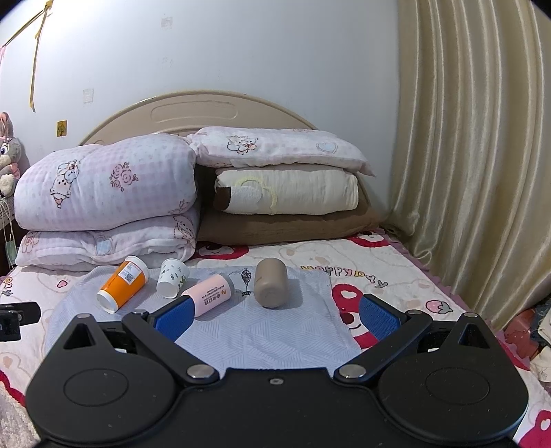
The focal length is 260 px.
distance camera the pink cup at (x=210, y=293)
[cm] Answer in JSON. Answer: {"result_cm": 51.9}
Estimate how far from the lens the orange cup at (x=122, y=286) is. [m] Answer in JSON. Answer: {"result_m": 0.506}
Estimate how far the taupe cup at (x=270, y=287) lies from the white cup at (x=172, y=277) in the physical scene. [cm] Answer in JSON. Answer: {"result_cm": 23.3}
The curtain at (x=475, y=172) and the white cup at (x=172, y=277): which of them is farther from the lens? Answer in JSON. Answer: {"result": "curtain"}
